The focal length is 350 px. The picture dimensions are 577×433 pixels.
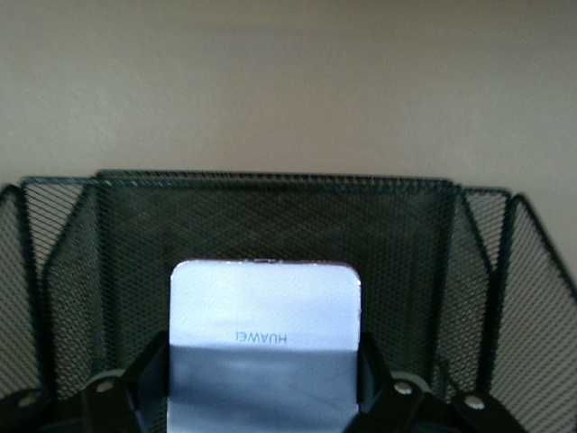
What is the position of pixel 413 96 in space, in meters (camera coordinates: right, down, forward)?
(0.082, -0.082, 0.233)

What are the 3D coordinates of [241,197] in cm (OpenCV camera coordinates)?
(-3.3, -1.4, 23.5)

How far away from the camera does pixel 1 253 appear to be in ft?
0.486

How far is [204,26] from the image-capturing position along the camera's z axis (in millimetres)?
220

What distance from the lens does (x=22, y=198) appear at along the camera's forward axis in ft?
0.517

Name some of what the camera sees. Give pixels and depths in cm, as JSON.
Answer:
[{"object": "phone", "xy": [265, 326], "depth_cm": 13.8}]

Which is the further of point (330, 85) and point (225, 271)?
point (330, 85)

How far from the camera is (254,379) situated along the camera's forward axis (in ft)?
0.449

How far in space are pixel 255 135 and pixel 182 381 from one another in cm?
15.4

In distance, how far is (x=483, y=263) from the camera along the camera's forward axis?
20.8 cm

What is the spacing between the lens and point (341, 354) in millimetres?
136

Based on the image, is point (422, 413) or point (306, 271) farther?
point (306, 271)

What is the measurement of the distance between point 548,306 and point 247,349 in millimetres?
134

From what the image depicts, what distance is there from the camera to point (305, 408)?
5.39 inches

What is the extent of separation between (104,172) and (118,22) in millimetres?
95

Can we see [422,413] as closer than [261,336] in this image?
Yes

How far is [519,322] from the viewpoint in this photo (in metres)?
0.174

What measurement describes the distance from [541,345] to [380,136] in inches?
5.82
